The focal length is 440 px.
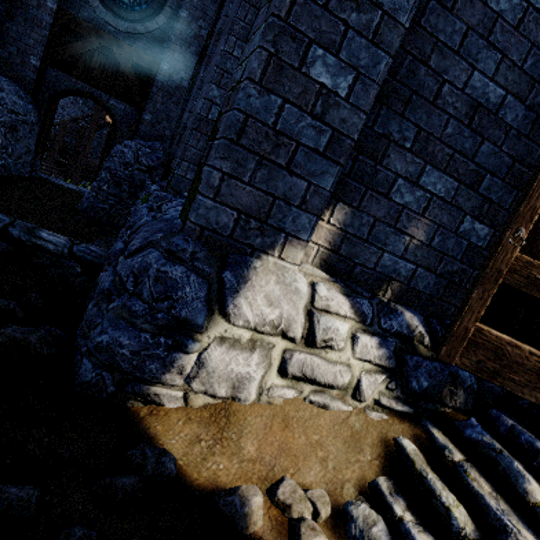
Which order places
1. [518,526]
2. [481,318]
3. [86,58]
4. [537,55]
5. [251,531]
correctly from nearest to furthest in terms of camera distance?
[251,531], [518,526], [481,318], [537,55], [86,58]

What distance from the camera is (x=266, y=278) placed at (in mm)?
3050

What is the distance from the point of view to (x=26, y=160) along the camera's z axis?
12.8 meters

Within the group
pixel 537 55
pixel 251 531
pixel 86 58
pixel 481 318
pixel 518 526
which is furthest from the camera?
pixel 86 58

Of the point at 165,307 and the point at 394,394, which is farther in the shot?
the point at 394,394

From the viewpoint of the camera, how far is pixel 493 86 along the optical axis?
3.55m

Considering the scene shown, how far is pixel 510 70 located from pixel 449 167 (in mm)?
831

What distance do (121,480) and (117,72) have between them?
13.8 meters

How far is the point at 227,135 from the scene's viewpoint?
2858 mm

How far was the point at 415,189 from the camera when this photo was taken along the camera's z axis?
11.8 ft

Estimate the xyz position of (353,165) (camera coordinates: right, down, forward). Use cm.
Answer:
(63, -76, 342)

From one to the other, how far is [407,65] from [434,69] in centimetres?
23

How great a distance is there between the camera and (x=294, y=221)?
309 cm

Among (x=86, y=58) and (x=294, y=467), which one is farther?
(x=86, y=58)

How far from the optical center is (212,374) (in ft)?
9.09

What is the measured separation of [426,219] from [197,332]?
84.1 inches

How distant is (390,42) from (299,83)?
2.17 ft

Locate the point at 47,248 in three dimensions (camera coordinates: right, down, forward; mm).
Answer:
(-2388, -198, 4878)

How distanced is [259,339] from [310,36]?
1.90 m

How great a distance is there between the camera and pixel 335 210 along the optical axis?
3462 millimetres

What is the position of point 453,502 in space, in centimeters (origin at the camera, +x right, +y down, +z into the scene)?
(116, 147, 261)

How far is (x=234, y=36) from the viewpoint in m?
5.38
